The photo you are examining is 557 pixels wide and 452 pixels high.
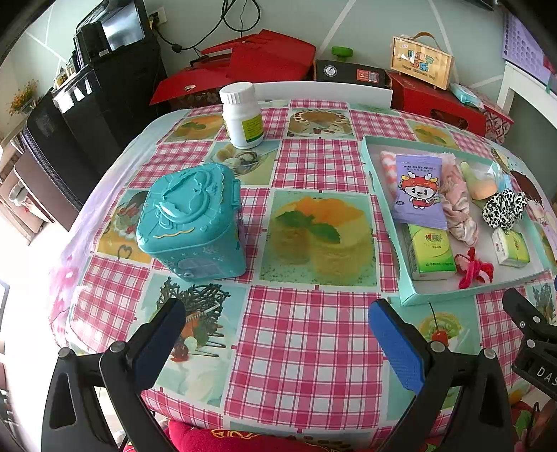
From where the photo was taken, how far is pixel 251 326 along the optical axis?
17.0 cm

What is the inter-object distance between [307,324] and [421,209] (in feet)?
0.499

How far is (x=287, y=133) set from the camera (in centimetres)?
34.5

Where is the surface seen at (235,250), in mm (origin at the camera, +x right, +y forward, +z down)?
(-34, 167, 19)

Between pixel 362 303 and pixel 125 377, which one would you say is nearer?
pixel 125 377

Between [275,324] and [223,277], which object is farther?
[223,277]

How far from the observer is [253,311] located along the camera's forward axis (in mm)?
178

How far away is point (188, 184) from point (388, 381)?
0.223m

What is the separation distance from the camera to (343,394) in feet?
0.405

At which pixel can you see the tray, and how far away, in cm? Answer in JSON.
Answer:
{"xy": [405, 274], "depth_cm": 15.4}

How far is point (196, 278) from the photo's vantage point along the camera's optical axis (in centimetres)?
18.9

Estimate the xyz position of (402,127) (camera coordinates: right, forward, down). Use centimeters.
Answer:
(24.1, 34.5, -19.6)

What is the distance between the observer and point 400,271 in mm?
165

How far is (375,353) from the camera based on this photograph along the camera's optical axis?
0.467ft

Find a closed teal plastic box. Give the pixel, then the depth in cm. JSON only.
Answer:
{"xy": [193, 221], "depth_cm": 13.6}

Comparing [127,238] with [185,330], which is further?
[127,238]

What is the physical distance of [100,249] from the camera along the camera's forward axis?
0.758ft

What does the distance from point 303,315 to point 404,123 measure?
16.14 inches

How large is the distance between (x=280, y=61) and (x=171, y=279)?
0.511 metres

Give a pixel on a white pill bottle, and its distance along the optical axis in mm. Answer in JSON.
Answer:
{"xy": [243, 114], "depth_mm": 278}
